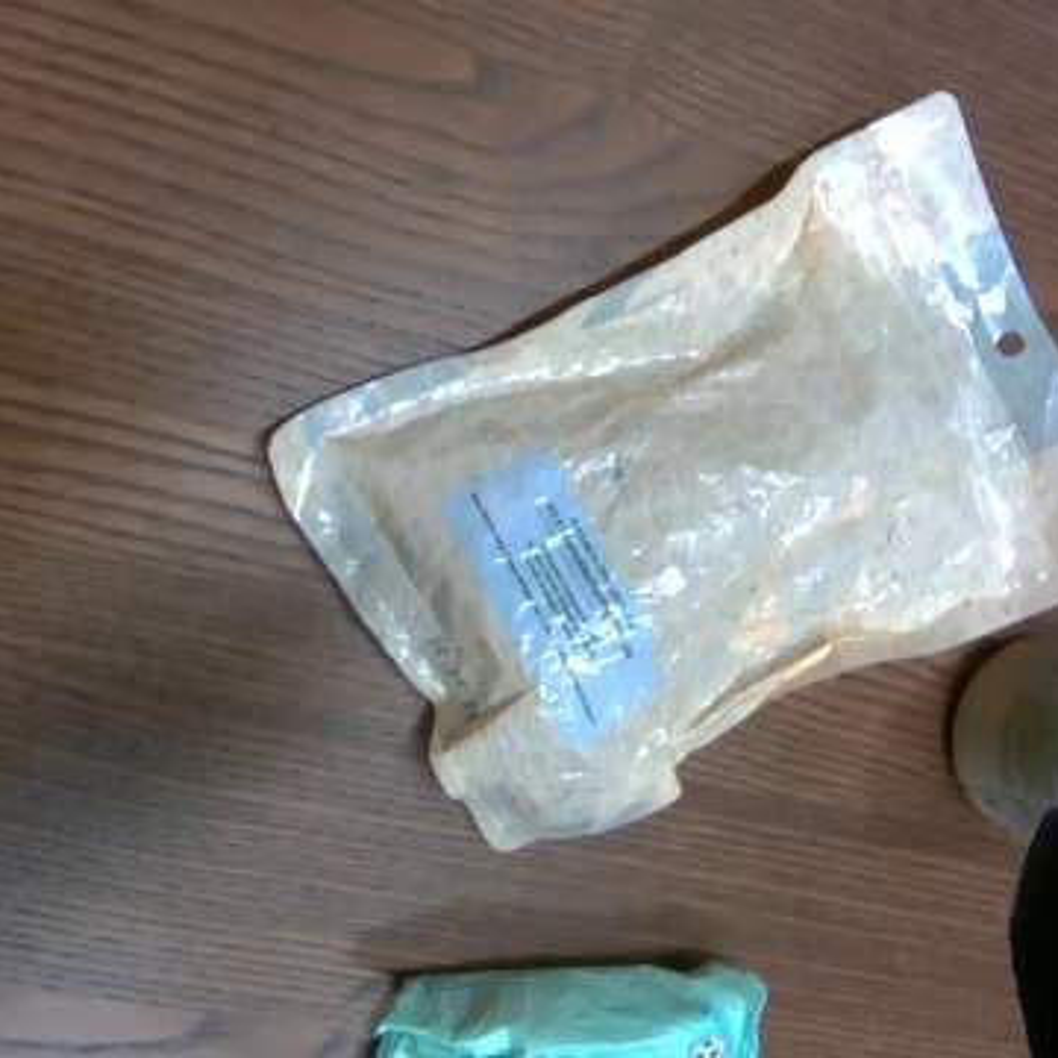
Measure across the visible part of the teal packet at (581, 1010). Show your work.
Physical size ≈ 11.2 cm
Opposite edges: (389, 1010), (759, 1010)
Apparent size = 759 - 389 = 370 px
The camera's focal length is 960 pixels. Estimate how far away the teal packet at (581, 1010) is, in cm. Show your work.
Distance from the camera = focal length × physical size / apparent size = 960 × 11.2 / 370 = 29.1 cm
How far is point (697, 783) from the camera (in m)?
0.30
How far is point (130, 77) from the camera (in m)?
0.25
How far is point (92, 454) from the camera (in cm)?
25.6
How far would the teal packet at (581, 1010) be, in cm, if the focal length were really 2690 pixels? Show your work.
Distance from the camera = focal length × physical size / apparent size = 2690 × 11.2 / 370 = 81.4 cm
